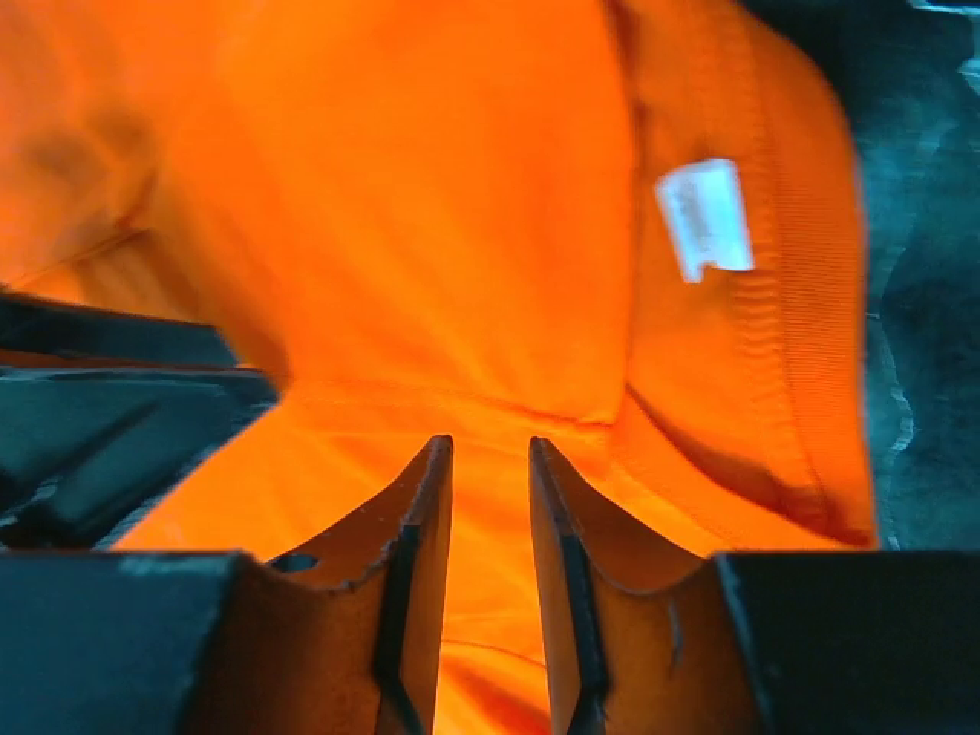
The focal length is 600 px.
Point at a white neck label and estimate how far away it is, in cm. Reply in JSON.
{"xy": [705, 218], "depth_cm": 13.9}
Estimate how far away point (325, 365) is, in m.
0.214
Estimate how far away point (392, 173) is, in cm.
17.2
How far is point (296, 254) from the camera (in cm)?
19.8
